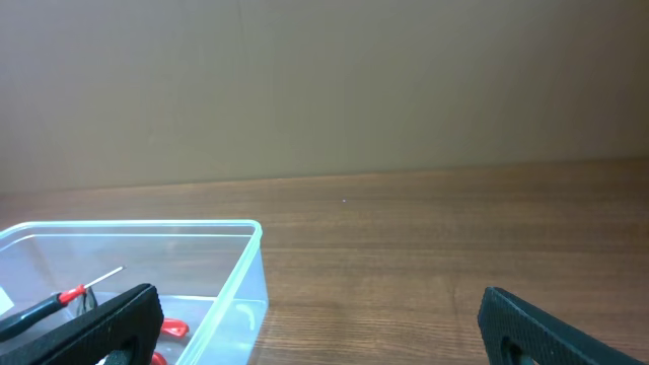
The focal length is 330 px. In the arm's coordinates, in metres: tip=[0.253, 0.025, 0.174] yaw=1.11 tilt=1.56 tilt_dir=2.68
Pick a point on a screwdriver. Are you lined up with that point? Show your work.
Screwdriver: at (46, 308)
Going straight down, the gripper lands: below the picture
Gap right in the picture ≈ -0.315 m
Gap up in the picture ≈ 0.185 m
Picture right, in the arm's axes = (cos(yaw), sin(yaw)) = (cos(1.11), sin(1.11)) = (0.445, 0.896)
Picture up, in the arm's axes = (-sin(yaw), cos(yaw)) = (-0.896, 0.445)
Move = gap right × picture right + gap up × picture up = -0.315 × (0.445, 0.896) + 0.185 × (-0.896, 0.445) = (-0.306, -0.200) m
New position = tip + move = (0.253, 0.025) + (-0.306, -0.200) = (-0.053, -0.175) m
Length of the move = √((-0.306)² + (-0.200)²) = 0.366 m
Lined up (within 0.02 m)? 0.366 ≥ 0.02, so no
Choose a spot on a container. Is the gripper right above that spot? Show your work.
Container: at (193, 257)
Going straight down, the gripper lands: below the picture
Gap right in the picture ≈ -0.155 m
Gap up in the picture ≈ 0.213 m
Picture right, in the arm's axes = (cos(yaw), sin(yaw)) = (cos(1.11), sin(1.11)) = (0.445, 0.896)
Picture up, in the arm's axes = (-sin(yaw), cos(yaw)) = (-0.896, 0.445)
Move = gap right × picture right + gap up × picture up = -0.155 × (0.445, 0.896) + 0.213 × (-0.896, 0.445) = (-0.260, -0.044) m
New position = tip + move = (0.253, 0.025) + (-0.260, -0.044) = (-0.007, -0.019) m
Length of the move = √((-0.260)² + (-0.044)²) = 0.264 m
Lined up (within 0.02 m)? 0.264 ≥ 0.02, so no
